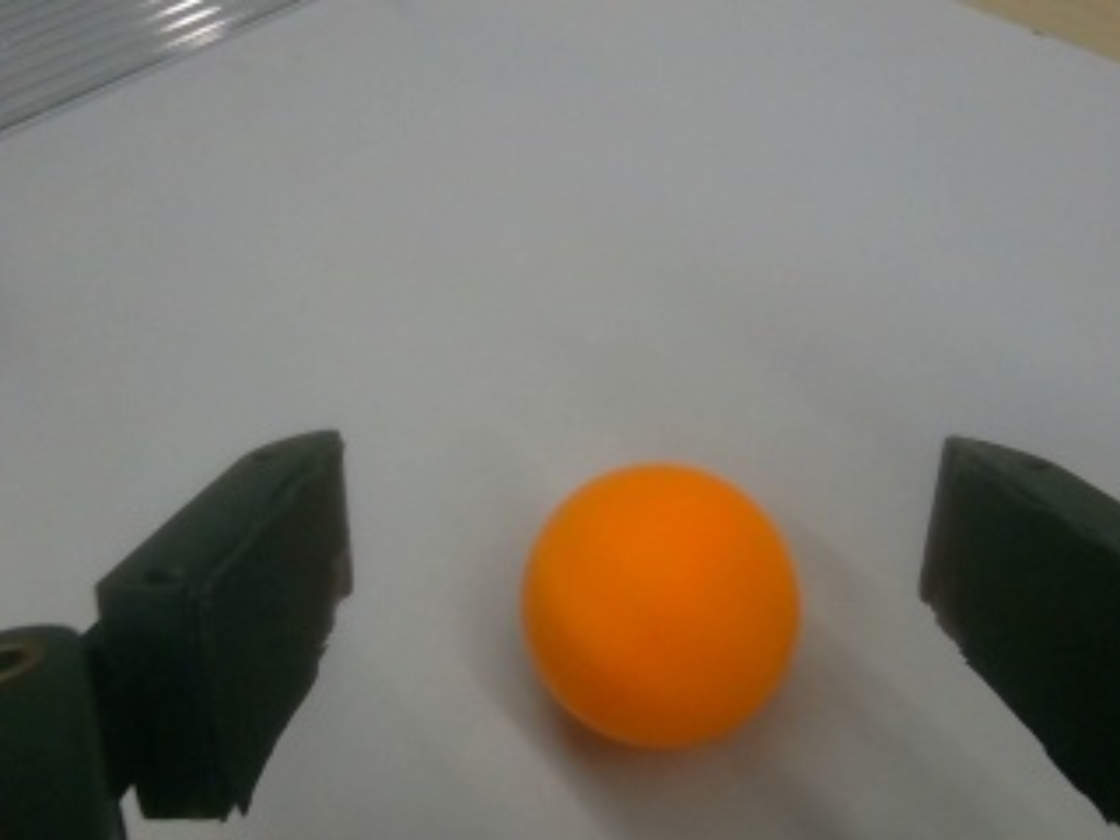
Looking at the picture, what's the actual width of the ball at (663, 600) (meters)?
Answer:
about 0.038 m
